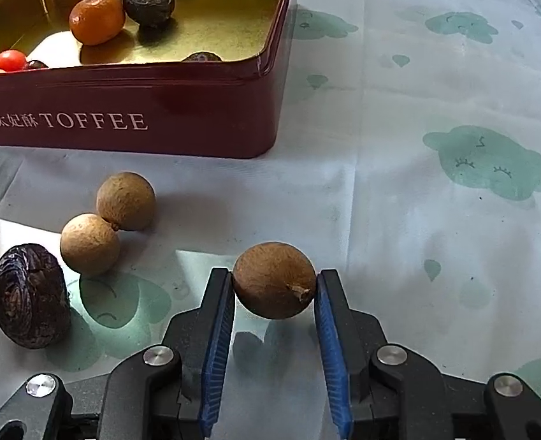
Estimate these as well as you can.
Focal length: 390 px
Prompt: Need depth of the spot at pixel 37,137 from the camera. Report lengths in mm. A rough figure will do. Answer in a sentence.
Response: Its depth is about 181 mm.

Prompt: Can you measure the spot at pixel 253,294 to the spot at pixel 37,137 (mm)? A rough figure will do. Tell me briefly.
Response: roughly 152 mm

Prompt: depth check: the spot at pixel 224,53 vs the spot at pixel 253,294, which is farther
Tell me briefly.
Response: the spot at pixel 224,53

